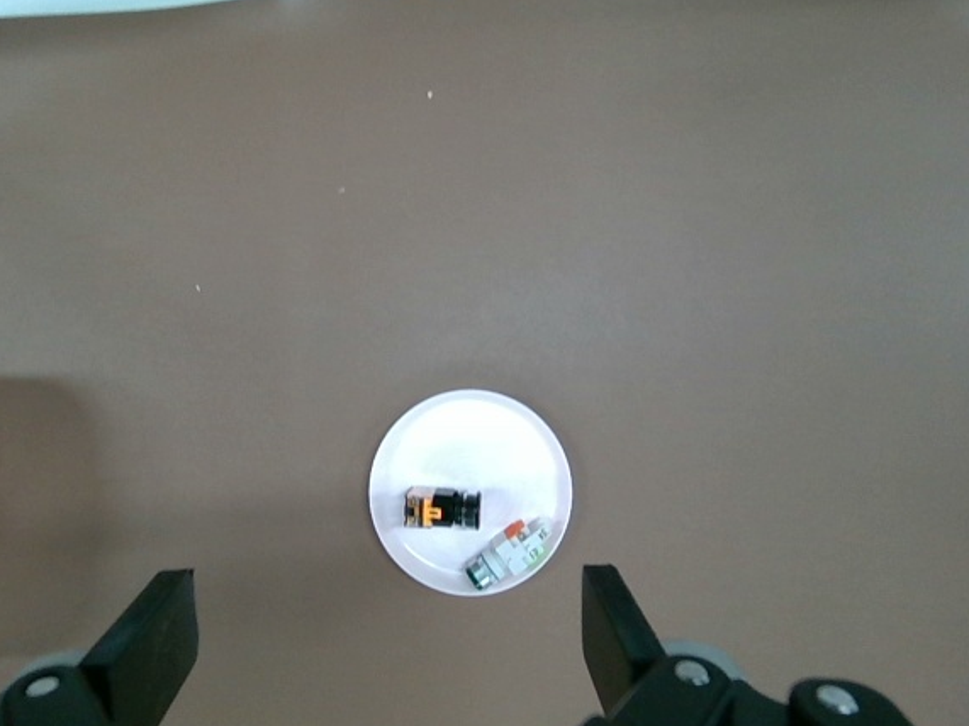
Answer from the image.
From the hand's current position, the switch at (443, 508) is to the right.
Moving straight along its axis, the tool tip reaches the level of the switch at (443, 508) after 15.7 in.
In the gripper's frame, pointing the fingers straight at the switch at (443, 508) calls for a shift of 1.0 in right and 5.3 in down.
